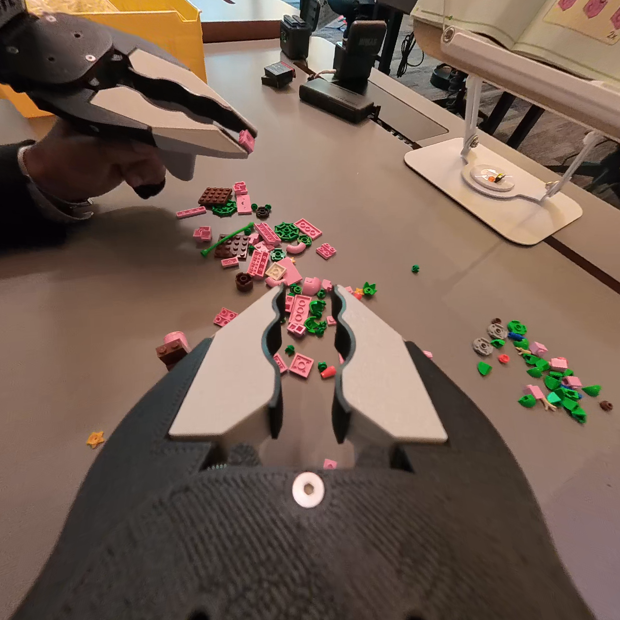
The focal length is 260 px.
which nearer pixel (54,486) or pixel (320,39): Pixel (54,486)
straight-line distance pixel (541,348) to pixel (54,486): 38 centimeters
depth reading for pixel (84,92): 17 centimeters
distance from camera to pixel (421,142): 44 centimeters
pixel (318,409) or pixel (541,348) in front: Pixel (318,409)
